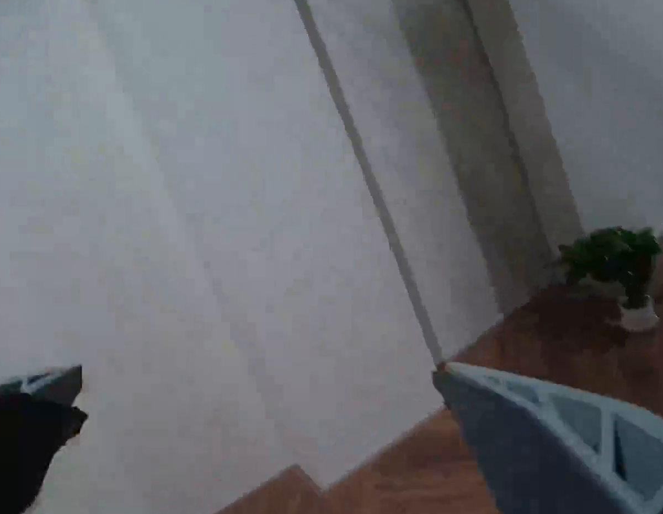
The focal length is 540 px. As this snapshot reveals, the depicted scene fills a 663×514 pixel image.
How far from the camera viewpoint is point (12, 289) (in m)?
1.329

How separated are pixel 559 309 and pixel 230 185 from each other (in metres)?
1.349

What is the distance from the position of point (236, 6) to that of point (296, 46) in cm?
19.7

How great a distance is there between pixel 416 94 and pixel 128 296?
46.70 inches

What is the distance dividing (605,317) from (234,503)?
1.383m

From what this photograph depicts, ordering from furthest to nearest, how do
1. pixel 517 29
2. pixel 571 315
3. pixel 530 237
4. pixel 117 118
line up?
pixel 530 237, pixel 571 315, pixel 517 29, pixel 117 118

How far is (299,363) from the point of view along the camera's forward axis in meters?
1.527

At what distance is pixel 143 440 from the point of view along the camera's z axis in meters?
1.525

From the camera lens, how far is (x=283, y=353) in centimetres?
150.3

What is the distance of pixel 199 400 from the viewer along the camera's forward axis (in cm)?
159.4

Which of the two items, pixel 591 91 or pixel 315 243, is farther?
pixel 591 91

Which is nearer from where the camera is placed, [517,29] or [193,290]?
[193,290]

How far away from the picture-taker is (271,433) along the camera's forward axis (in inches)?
67.35

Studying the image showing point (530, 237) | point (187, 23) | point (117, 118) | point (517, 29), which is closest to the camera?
point (187, 23)

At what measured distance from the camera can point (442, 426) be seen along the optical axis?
5.476 feet

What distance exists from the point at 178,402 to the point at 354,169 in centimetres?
86.5

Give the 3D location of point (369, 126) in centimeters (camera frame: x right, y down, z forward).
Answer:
(13.5, -43.9, 180.1)

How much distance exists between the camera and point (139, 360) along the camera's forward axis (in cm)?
150.2

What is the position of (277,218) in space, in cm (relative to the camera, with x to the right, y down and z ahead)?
(-14.2, -10.2, 146.3)

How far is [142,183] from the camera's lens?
1.464 m

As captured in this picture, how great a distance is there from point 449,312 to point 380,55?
3.120 ft

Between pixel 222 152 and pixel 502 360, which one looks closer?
pixel 222 152

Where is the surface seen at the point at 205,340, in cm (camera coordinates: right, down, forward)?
(-37.1, 25.3, 158.8)
